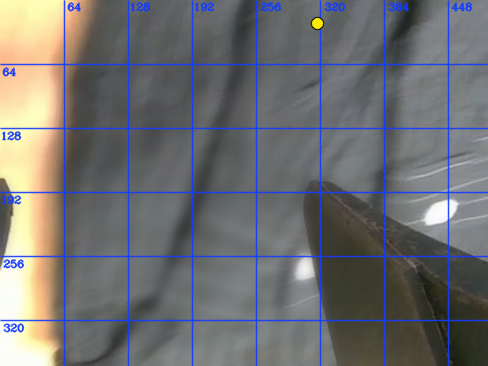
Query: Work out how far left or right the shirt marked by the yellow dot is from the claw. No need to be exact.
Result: 5 cm to the right, more or less.
